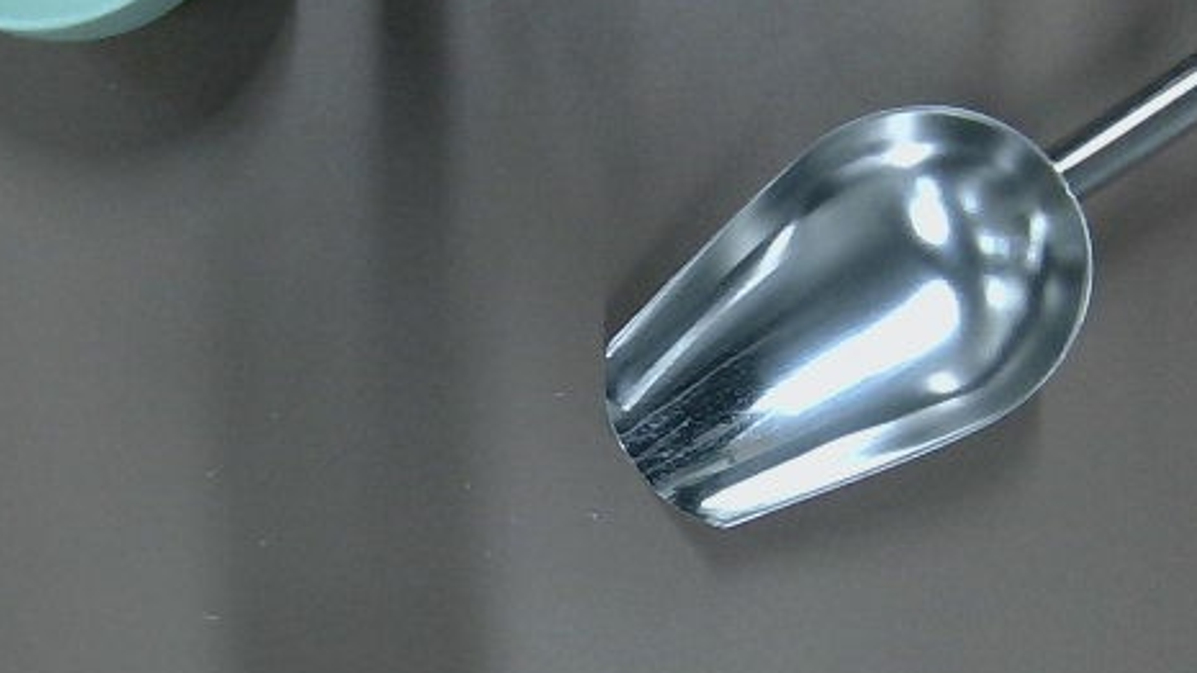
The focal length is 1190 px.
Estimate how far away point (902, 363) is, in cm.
36.7
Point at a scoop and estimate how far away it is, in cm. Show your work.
Position in the image: (895, 294)
Edge pixels: (908, 109), (1029, 396)
Apparent size = √((1029 − 908)² + (396 − 109)²) = 311 px
Actual size ≈ 9.1 cm
Depth = focal length × actual size ÷ apparent size = 1190 × 9.1 ÷ 311 = 34.8 cm
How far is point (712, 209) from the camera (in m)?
0.39
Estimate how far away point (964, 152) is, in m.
0.35
